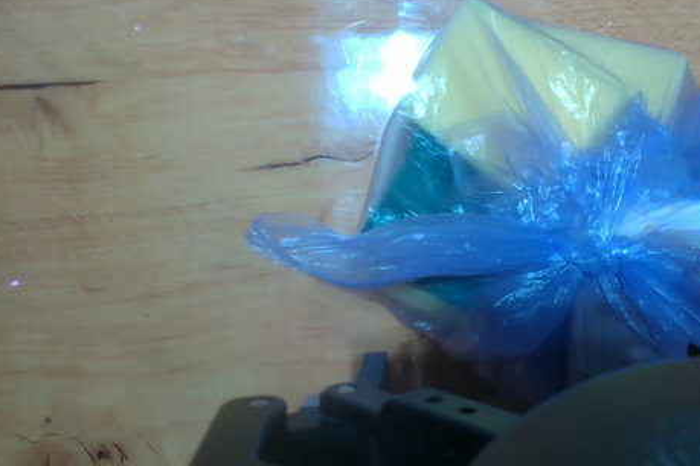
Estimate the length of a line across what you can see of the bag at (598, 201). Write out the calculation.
Real size ~ 19.7 cm
Edge pixels: (493, 383), (682, 57)
Size in the image = sqrt((682 - 493)**2 + (383 - 57)**2) = 377 px
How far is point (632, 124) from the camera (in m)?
0.33
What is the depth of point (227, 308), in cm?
43.0
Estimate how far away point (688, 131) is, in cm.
34.4
